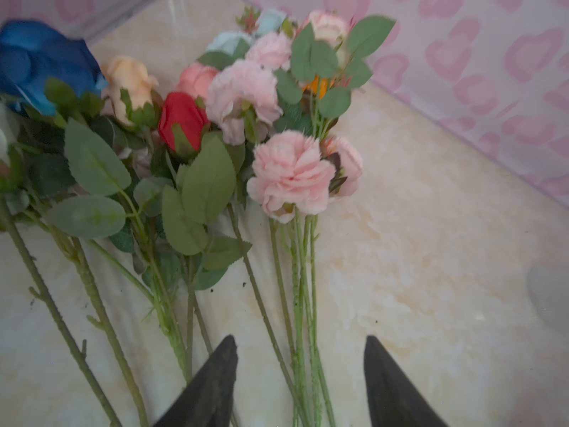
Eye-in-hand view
Measured from the camera, the blue rose seen at x=36, y=62 is 16.9 cm away.
Ranking pixel x=270, y=271 and pixel x=197, y=252 by depth, the farther comes out as pixel x=270, y=271.
Ranking pixel x=427, y=175 and pixel x=429, y=268 by depth, the farther comes out as pixel x=427, y=175.
Pixel x=148, y=364 sits 20.2 cm from the camera.
In the comparison between pixel x=271, y=180 and pixel x=411, y=285, the closer to the camera is pixel x=271, y=180.
Between pixel x=271, y=180 and the blue rose seen at x=36, y=62, the distance is 17.1 cm.
The direct distance between pixel x=429, y=268 and pixel x=427, y=175 works out to 13.6 cm.
